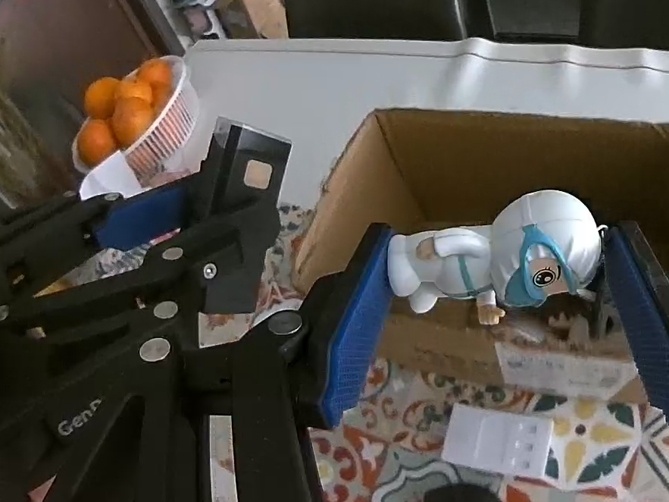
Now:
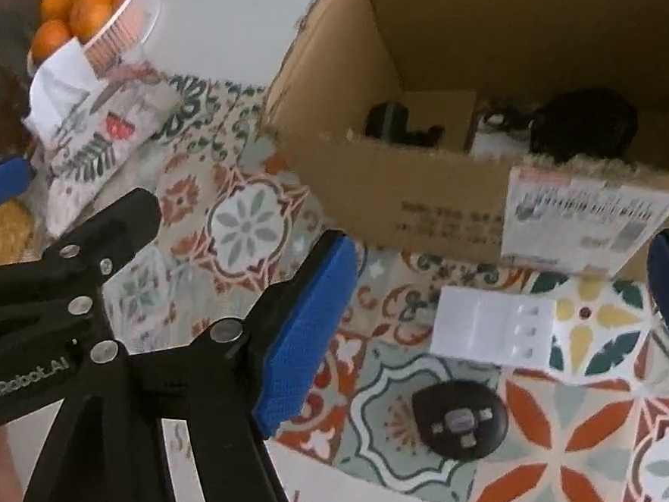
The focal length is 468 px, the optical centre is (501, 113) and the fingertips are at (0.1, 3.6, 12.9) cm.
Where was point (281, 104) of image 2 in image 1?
[308, 263]
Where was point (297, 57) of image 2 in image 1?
[321, 218]
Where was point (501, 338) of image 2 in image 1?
[502, 451]
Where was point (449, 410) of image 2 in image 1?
out of view
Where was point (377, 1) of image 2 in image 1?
[395, 151]
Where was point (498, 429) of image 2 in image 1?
out of view
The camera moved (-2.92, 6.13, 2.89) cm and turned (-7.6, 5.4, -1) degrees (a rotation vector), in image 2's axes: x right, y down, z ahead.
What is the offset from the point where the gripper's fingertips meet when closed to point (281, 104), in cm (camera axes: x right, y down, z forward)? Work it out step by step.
In image 1: (308, 263)
Lens distortion: too large to triangulate
Depth ≈ 22.7 cm
Right of the camera ≈ -11.6 cm
Down from the camera ≈ -0.5 cm
Offset = (right, down, depth) − fingertips = (-11.6, -0.5, 22.7) − (0.1, 3.6, 12.9) = (-11.7, -4.1, 9.8) cm
Between the fingers? no
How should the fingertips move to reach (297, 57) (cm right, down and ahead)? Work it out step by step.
In image 1: (321, 218)
Lens distortion: too large to triangulate
Depth ≈ 24.3 cm
Right of the camera ≈ -11.4 cm
Down from the camera ≈ -3.1 cm
Offset = (right, down, depth) − fingertips = (-11.4, -3.1, 24.3) − (0.1, 3.6, 12.9) = (-11.5, -6.7, 11.4) cm
Between the fingers? no
